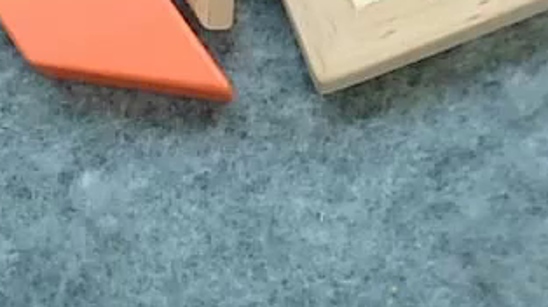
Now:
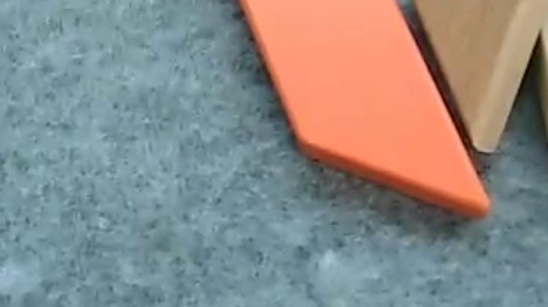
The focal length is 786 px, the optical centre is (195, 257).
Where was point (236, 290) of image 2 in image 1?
[9, 232]
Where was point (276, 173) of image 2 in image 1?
[25, 102]
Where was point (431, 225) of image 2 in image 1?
[188, 119]
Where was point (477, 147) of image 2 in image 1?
[207, 26]
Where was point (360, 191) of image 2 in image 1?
[111, 100]
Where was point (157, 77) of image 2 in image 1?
out of view
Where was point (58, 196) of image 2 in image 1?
out of view
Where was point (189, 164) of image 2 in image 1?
out of view
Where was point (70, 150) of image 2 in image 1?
out of view
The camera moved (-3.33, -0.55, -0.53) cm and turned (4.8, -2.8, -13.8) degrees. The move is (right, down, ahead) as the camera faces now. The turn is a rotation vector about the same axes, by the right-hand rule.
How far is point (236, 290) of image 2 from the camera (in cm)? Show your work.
In image 1: (9, 232)
Lens distortion: small
Corrected for the turn = (9, 232) rotated by (-4.8, 2.8, 13.8) degrees = (52, 259)
Shift in x = 52 - 236 = -184 px
Pixels from centre = 52 - 195 = -143 px
Depth = (focal length × move right - pixels from centre × move ahead) / shift = (786 × (-3.33) - (-143) × (-0.53)) / (-184) = (-2617.38 - 75.79) / (-184) = -2693.17 / (-184) = 14.6 cm
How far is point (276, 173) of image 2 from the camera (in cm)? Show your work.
In image 1: (25, 102)
Lens distortion: small
Corrected for the turn = (25, 102) rotated by (-4.8, 2.8, 13.8) degrees = (100, 139)
Shift in x = 100 - 276 = -176 px
Pixels from centre = 100 - 195 = -95 px
Depth = (focal length × move right - pixels from centre × move ahead) / shift = (786 × (-3.33) - (-95) × (-0.53)) / (-176) = (-2617.38 - 50.35) / (-176) = -2667.73 / (-176) = 15.2 cm
